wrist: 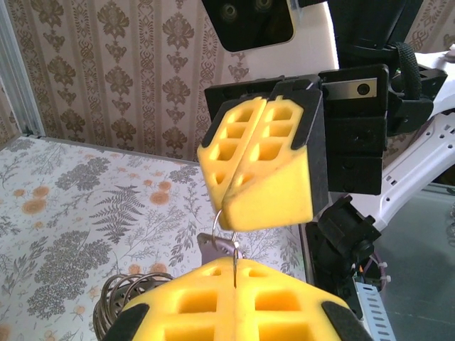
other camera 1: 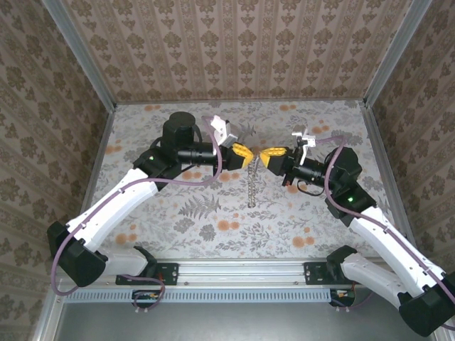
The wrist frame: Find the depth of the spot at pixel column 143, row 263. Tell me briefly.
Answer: Roughly 0.476 m.
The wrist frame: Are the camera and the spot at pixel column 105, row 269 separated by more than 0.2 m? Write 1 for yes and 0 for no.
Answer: 1
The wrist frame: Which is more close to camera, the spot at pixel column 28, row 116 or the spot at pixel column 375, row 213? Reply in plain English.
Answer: The spot at pixel column 375, row 213, by the look of it.
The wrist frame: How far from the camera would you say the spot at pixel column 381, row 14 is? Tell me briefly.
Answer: 0.178 m from the camera.
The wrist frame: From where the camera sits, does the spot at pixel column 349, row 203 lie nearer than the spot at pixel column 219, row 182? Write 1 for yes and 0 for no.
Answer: 0
